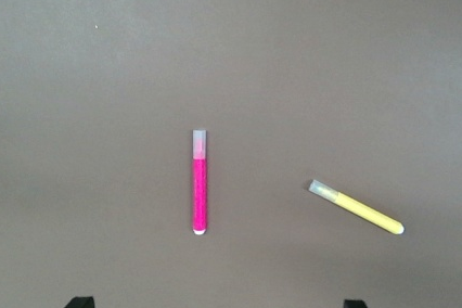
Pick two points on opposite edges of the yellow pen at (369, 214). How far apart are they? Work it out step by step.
Real size ≈ 13.4 cm
Endpoints: (310, 184), (403, 231)
Size in the image = √((403 - 310)² + (231 - 184)²) = 104 px
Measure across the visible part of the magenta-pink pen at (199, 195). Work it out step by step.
Real size ≈ 13.1 cm
Endpoints: (199, 130), (199, 234)
Size in the image = 234 - 130 = 104 px
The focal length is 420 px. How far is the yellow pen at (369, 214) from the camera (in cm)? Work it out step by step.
Distance from the camera = focal length · real size / size in the image = 420 · 13.4 / 104 = 54.1 cm
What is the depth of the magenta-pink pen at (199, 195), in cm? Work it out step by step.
Distance from the camera = focal length · real size / size in the image = 420 · 13.1 / 104 = 52.9 cm
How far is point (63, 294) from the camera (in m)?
0.56
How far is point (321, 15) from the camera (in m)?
0.50
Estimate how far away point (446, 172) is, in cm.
52.7
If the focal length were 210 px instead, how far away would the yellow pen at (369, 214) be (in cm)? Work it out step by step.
Distance from the camera = focal length · real size / size in the image = 210 · 13.4 / 104 = 27.1 cm
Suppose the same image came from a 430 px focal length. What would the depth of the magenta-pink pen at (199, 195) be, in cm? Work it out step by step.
Distance from the camera = focal length · real size / size in the image = 430 · 13.1 / 104 = 54.2 cm
